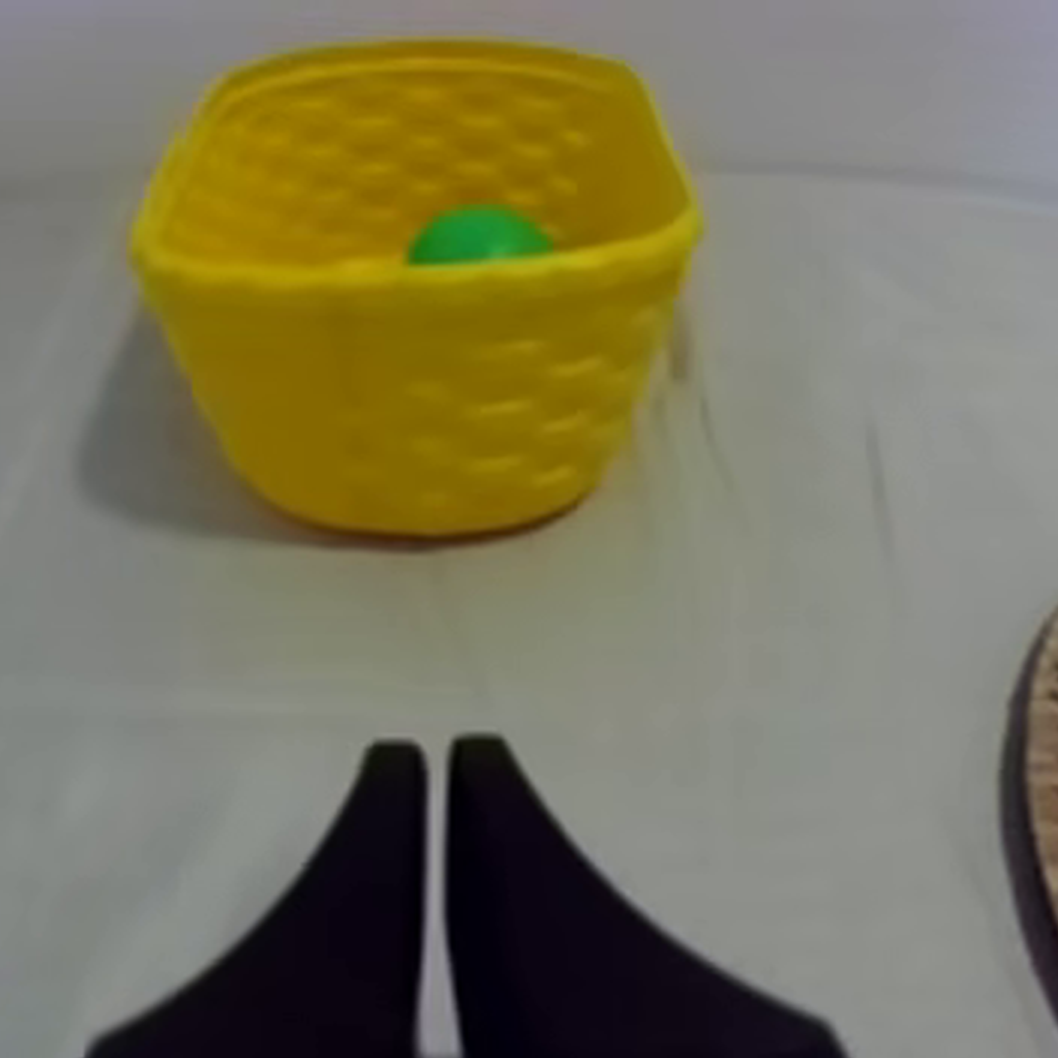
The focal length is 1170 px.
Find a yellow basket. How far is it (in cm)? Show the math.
Location: (416, 389)
Opposite edges: (145, 288), (677, 288)
Size in pixels = 677 - 145 = 532 px
True size ≈ 17.7 cm
Depth = focal length * true size / size in pixels = 1170 * 17.7 / 532 = 38.9 cm
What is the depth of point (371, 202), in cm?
54.8
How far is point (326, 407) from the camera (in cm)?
38.5
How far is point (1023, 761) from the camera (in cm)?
33.4
